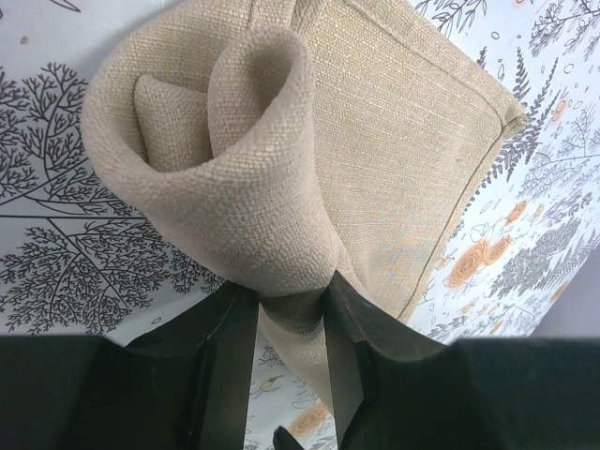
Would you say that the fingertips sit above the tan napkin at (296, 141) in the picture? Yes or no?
no
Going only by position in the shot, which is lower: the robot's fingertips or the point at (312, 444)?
the point at (312, 444)
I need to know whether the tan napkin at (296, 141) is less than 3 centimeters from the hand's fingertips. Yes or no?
no
